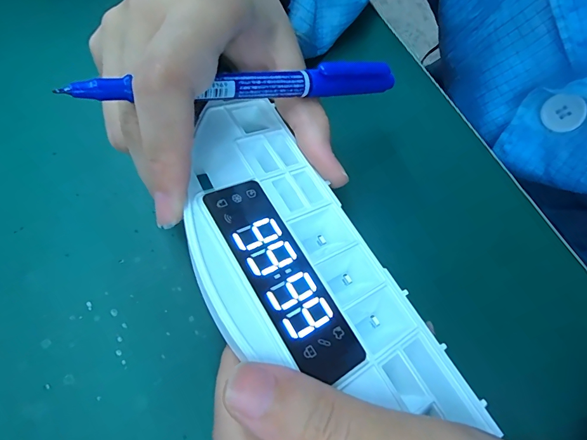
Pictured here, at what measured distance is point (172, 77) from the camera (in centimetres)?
11.5

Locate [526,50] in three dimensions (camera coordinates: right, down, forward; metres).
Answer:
(0.117, -0.086, 0.193)

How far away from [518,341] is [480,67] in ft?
0.495

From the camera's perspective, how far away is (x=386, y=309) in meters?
0.147

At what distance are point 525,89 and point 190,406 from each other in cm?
22.7

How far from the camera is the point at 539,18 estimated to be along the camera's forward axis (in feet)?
0.594

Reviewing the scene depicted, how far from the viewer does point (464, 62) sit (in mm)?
229

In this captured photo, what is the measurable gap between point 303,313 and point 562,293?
15.4 cm

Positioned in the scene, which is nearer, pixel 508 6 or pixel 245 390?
pixel 245 390

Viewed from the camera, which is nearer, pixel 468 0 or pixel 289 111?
pixel 289 111

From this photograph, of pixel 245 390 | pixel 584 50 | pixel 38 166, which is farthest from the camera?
pixel 38 166

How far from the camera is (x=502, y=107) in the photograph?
0.707ft

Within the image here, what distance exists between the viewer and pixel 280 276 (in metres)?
0.127

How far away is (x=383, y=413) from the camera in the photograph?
103 mm

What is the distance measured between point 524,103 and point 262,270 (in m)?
0.175

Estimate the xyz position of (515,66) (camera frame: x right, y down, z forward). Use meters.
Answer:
(0.116, -0.080, 0.200)

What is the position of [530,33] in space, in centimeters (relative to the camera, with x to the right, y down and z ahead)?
(11.6, -9.1, 18.7)

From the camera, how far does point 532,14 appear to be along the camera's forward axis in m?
0.182

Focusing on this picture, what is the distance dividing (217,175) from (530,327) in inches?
6.93

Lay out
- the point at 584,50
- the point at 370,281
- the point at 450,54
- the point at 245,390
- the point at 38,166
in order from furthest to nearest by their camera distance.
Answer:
the point at 450,54, the point at 38,166, the point at 584,50, the point at 370,281, the point at 245,390

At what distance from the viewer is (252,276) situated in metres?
0.124

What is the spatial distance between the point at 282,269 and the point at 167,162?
5.1 centimetres

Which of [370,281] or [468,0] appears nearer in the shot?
[370,281]
